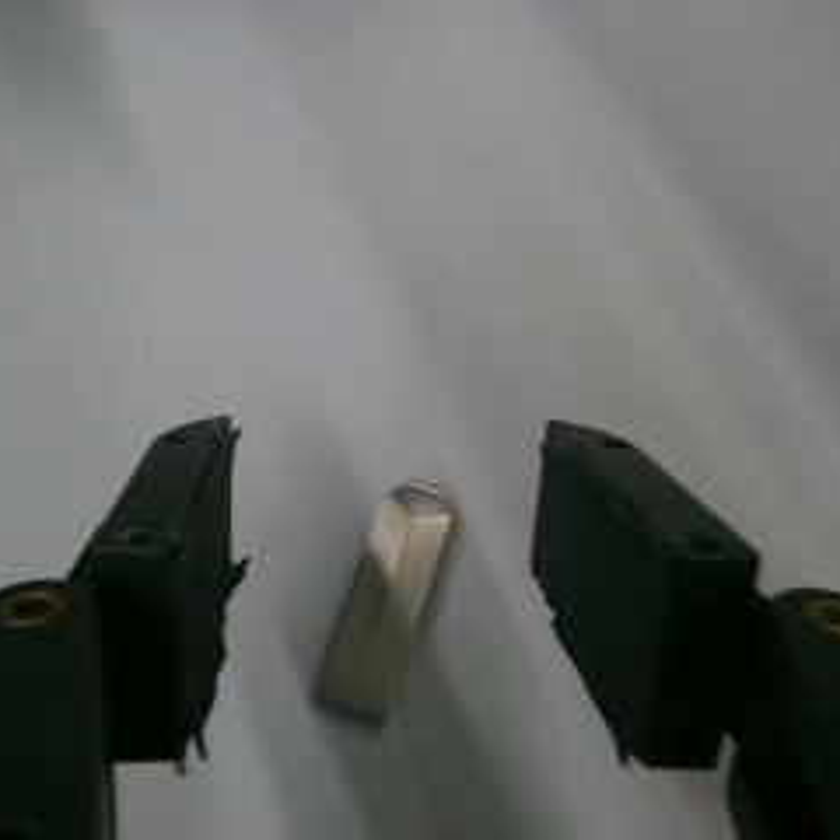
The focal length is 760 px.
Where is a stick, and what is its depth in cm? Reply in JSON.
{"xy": [386, 607], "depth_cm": 12.2}
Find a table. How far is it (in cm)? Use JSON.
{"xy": [8, 264], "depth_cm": 15.8}
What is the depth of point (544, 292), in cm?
14.4
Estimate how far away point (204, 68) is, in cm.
17.5
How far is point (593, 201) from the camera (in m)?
0.15
